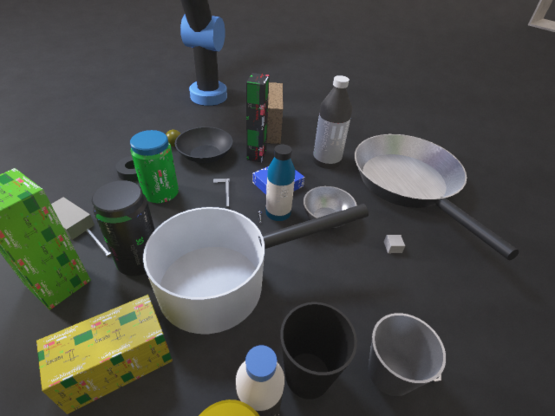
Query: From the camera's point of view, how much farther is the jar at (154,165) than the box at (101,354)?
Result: 9.1in
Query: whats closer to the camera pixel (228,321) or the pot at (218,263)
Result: pixel (228,321)
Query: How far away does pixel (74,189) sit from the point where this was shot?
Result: 28.4in
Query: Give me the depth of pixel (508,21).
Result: 73.1in
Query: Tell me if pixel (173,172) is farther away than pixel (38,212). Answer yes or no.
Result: yes
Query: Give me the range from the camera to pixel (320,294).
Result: 22.4in
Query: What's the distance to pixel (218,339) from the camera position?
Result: 19.9in
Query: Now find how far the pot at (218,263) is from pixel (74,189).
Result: 14.3in
